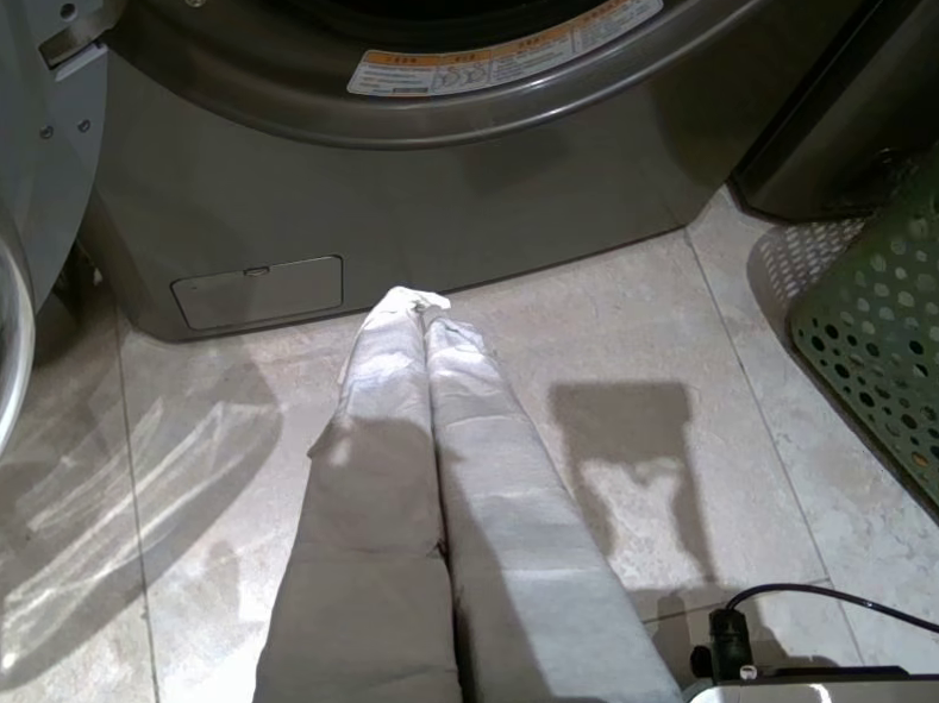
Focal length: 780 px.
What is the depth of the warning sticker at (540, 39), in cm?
57.2
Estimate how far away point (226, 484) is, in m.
0.78
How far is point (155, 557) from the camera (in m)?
0.75
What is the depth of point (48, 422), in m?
0.80
